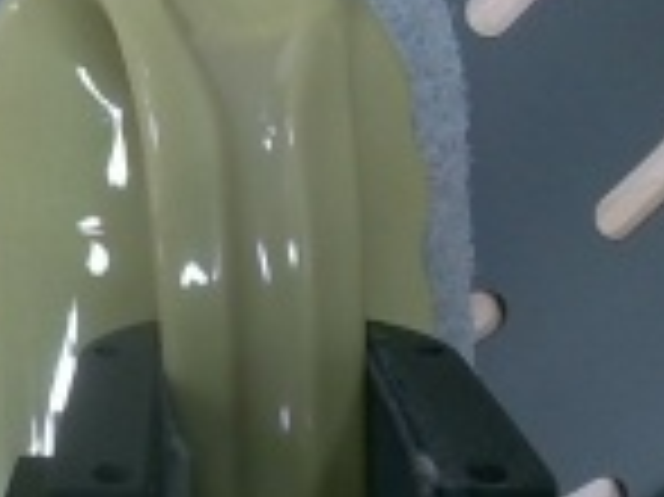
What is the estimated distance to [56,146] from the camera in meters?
0.10

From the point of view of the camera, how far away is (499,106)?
0.561 feet

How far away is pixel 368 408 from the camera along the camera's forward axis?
3.83 inches

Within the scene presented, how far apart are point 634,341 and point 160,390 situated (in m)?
0.11

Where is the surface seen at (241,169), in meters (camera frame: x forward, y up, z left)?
(0.096, 0.007, 0.009)

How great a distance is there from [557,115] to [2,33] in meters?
0.10

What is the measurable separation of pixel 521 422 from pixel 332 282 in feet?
0.29

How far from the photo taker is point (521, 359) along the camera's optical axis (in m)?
0.17

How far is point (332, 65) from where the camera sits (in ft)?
0.33

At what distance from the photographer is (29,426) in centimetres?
10.4

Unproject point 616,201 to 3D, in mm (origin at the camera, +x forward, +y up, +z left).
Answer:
(176, 7, -47)

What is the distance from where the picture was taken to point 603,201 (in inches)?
6.92

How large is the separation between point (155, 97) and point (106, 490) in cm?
3.9

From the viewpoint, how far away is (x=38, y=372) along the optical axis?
104 mm

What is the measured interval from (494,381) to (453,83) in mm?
60

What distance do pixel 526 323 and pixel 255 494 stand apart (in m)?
0.09

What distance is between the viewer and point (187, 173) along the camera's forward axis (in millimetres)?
93

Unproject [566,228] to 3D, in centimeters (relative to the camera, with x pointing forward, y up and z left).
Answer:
(17.5, 0.3, -3.8)
